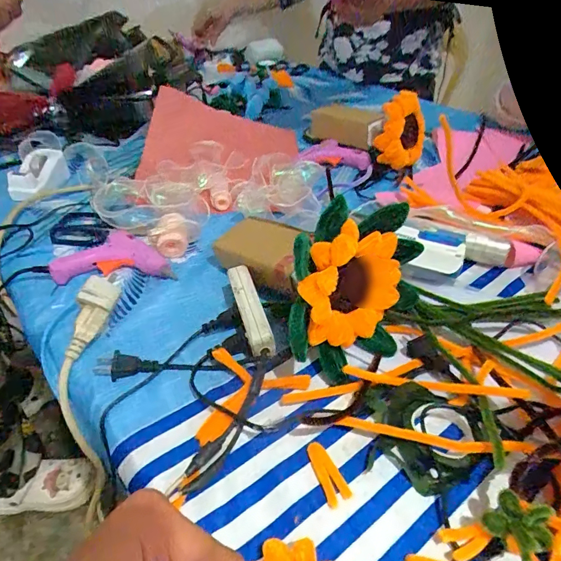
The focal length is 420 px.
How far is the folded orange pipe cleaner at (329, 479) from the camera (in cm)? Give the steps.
Edge pixels: (308, 446), (337, 504)
Physical size ≈ 5.0 cm
Size in the image = √((337 − 308)² + (504 − 446)²) = 65 px
Distance from the camera = focal length × physical size ÷ size in the image = 420 × 5.0 ÷ 65 = 32.3 cm
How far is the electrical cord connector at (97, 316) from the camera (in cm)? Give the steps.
Edge pixels: (113, 273), (70, 358)
Physical size ≈ 9.4 cm
Size in the image = √((113 − 70)² + (358 − 273)²) = 95 px
Distance from the camera = focal length × physical size ÷ size in the image = 420 × 9.4 ÷ 95 = 41.6 cm
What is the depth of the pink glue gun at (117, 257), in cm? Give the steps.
Edge pixels: (48, 269), (167, 260)
Physical size ≈ 14.5 cm
Size in the image = √((167 − 48)² + (269 − 260)²) = 119 px
Distance from the camera = focal length × physical size ÷ size in the image = 420 × 14.5 ÷ 119 = 51.2 cm
